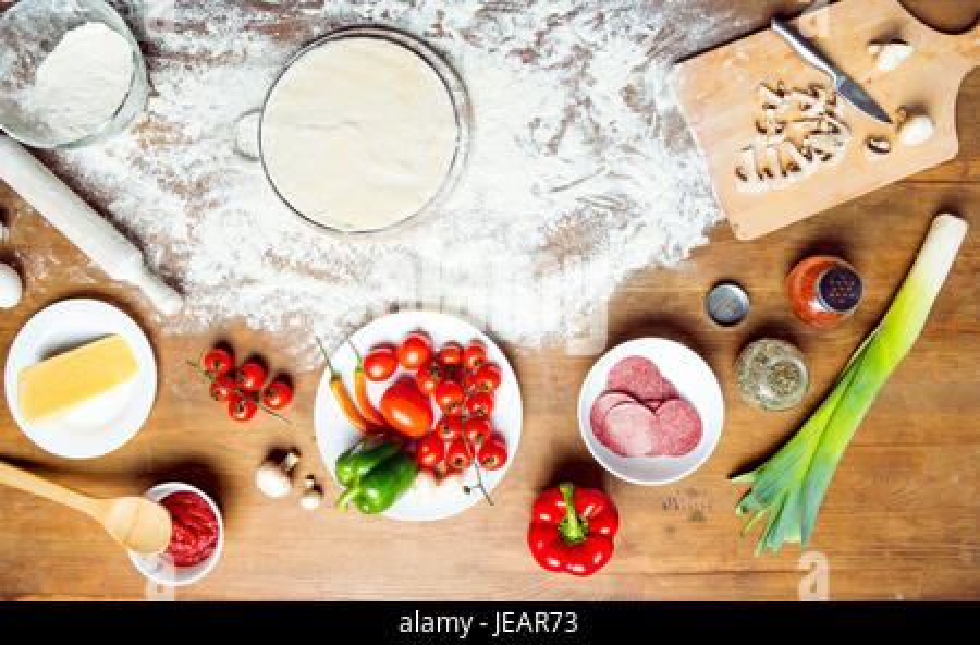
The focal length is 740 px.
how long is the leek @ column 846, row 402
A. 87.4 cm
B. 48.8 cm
B

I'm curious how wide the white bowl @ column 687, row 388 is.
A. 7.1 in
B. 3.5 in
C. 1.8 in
A

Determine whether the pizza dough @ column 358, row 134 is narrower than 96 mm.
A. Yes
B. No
B

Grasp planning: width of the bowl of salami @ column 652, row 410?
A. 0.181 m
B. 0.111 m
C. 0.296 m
A

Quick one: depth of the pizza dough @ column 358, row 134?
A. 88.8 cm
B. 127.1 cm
A

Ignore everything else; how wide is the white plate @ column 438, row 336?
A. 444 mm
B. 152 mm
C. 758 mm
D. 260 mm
D

